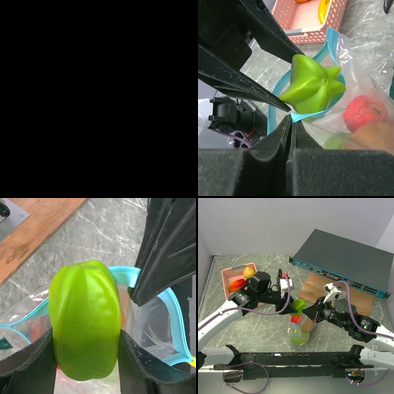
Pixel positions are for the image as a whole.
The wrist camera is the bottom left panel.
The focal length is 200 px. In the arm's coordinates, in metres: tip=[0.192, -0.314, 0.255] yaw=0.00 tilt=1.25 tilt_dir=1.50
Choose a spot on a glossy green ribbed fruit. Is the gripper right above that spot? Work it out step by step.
Glossy green ribbed fruit: at (85, 320)
Where the gripper would land: (89, 333)
Error right in the image ~ -0.007 m
Error up in the image ~ 0.002 m
Image right, in the arm's axes = (cos(yaw), sin(yaw)) = (cos(0.00), sin(0.00)) = (1.000, 0.000)
Image up, in the arm's axes = (-sin(yaw), cos(yaw)) = (0.000, 1.000)
Move = error right * image right + error up * image up = -0.007 * (1.000, 0.000) + 0.002 * (0.000, 1.000) = (-0.007, 0.002) m
Target = tip + move = (0.192, -0.314) + (-0.007, 0.002) = (0.185, -0.312) m
Length of the move = sqrt((-0.007)**2 + 0.002**2) = 0.007 m
Lined up (within 0.02 m)? 0.007 < 0.02, so yes
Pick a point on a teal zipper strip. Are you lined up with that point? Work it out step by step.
Teal zipper strip: at (175, 314)
Where the gripper would land: (89, 333)
Error right in the image ~ 0.070 m
Error up in the image ~ 0.019 m
Image right, in the arm's axes = (cos(yaw), sin(yaw)) = (cos(0.00), sin(0.00)) = (1.000, 0.000)
Image up, in the arm's axes = (-sin(yaw), cos(yaw)) = (0.000, 1.000)
Move = error right * image right + error up * image up = 0.070 * (1.000, 0.000) + 0.019 * (0.000, 1.000) = (0.070, 0.019) m
Target = tip + move = (0.192, -0.314) + (0.070, 0.019) = (0.262, -0.295) m
Length of the move = sqrt(0.070**2 + 0.019**2) = 0.073 m
Lined up (within 0.02 m)? 0.073 >= 0.02, so no
